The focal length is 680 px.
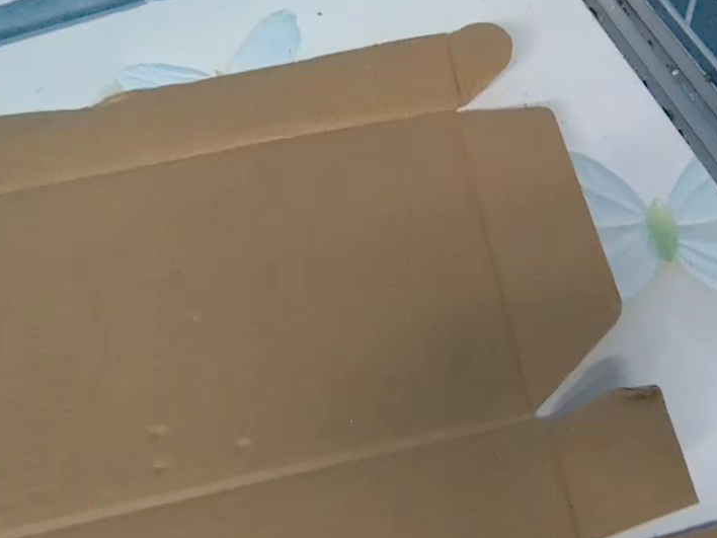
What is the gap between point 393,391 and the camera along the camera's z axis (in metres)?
0.287

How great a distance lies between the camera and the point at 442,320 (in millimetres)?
298

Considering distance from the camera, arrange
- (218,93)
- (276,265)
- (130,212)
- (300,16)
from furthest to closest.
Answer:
(300,16) > (218,93) > (130,212) > (276,265)

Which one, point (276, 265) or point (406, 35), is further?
point (406, 35)

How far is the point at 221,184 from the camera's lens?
35.6cm

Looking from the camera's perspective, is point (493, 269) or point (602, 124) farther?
point (602, 124)

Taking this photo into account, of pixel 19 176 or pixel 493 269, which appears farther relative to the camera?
pixel 19 176

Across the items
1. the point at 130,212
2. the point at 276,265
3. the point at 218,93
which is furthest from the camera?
the point at 218,93

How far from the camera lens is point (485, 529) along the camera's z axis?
0.255 m

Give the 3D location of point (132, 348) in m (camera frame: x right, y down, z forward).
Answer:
(-0.095, 0.031, 0.318)

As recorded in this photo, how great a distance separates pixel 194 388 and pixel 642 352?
18.7cm

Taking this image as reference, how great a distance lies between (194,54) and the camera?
16.09 inches

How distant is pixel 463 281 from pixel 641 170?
10.5 cm

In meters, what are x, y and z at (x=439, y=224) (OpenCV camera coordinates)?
(0.040, -0.020, 0.323)

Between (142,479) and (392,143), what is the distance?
0.181 meters

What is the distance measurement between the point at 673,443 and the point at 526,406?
5.8 cm

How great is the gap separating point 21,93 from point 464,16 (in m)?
0.255

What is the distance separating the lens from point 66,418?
307 millimetres

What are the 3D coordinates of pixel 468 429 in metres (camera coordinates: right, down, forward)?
(0.045, 0.059, 0.274)

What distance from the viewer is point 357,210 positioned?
1.096 feet

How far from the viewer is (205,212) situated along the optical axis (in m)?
0.348

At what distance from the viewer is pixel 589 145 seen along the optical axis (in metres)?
0.330
